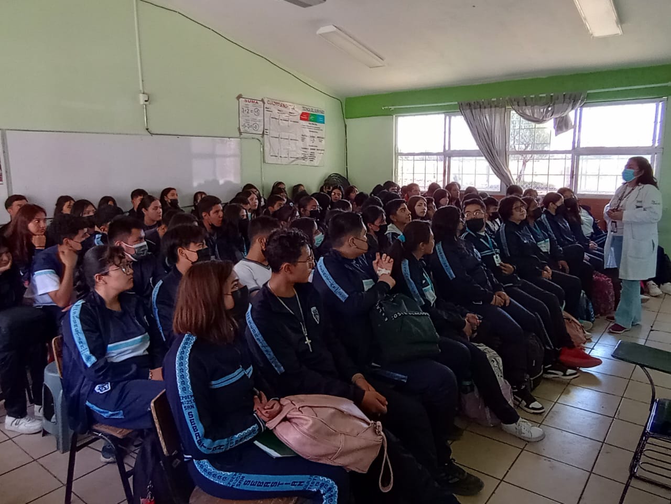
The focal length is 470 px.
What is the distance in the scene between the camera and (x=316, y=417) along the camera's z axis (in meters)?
1.50

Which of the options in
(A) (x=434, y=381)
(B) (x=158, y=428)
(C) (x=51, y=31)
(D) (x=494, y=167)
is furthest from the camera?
(D) (x=494, y=167)

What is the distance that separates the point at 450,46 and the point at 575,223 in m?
2.55

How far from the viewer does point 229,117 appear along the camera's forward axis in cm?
632

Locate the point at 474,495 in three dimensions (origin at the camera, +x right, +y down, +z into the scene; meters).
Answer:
(0.60, 1.05, 2.05)

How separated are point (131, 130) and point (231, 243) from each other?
2.50 m

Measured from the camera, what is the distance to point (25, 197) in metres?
4.36

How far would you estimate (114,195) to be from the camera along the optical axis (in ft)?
16.9

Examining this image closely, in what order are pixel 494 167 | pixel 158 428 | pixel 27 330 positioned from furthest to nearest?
pixel 494 167 → pixel 27 330 → pixel 158 428

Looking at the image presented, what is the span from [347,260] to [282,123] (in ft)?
16.9

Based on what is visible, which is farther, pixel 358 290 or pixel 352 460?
pixel 358 290

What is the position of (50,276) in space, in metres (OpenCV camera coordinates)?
(-1.55, 0.13, 2.56)

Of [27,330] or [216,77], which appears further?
[216,77]

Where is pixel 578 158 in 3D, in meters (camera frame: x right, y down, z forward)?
(3.36, -1.29, 6.52)

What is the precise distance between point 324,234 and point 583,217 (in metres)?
3.40

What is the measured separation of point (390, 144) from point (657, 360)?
6524 millimetres

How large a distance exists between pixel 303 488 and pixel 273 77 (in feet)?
20.9

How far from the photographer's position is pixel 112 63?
16.4ft

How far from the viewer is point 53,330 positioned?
107 inches

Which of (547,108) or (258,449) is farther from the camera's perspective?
(547,108)

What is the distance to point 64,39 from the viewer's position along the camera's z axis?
4.60 m

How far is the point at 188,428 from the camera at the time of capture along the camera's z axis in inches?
55.0

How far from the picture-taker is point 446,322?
2.64m
